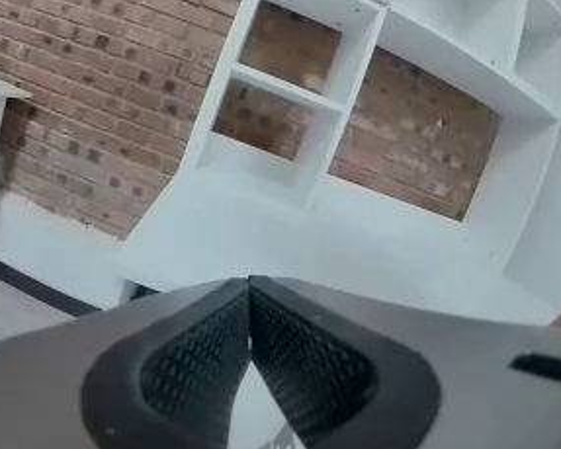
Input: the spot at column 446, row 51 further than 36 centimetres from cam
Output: yes
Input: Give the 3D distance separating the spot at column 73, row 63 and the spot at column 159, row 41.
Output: 28.8 centimetres
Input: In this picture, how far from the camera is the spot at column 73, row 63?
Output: 66.1 centimetres
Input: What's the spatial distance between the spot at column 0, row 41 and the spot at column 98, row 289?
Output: 93.2 centimetres
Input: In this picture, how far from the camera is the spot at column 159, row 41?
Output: 68.8 centimetres
